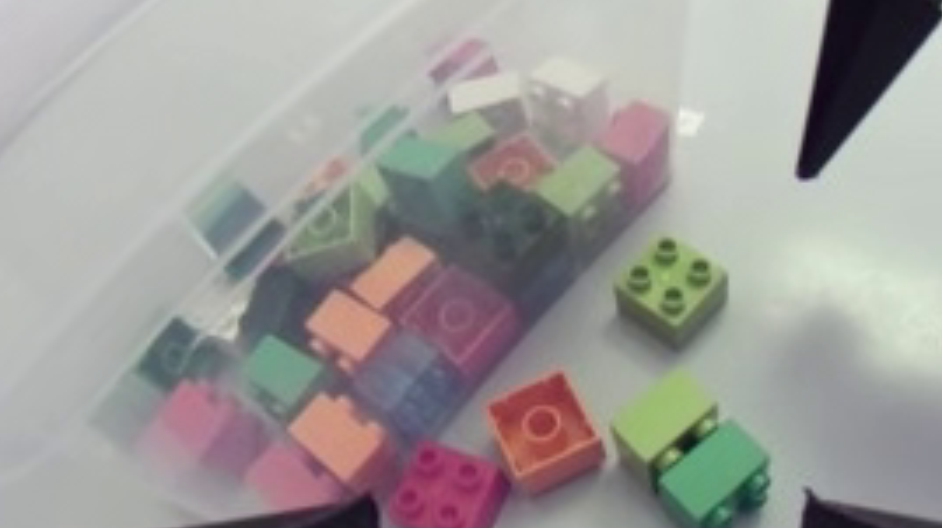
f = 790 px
Prompt: open gripper how much for the orange brick at (544, 435)?
A. 34 millimeters
B. 20 millimeters
C. 99 millimeters
D. 58 millimeters
Response: A

Prompt: Please determine how far apart the orange brick at (544, 435) and the bright green brick at (663, 424) are.
A. 144 millimeters
B. 83 millimeters
C. 48 millimeters
Response: C

Prompt: Tell me the distance from the camera to the orange brick at (544, 435).
A. 112 millimeters
B. 440 millimeters
C. 177 millimeters
D. 279 millimeters
Response: D

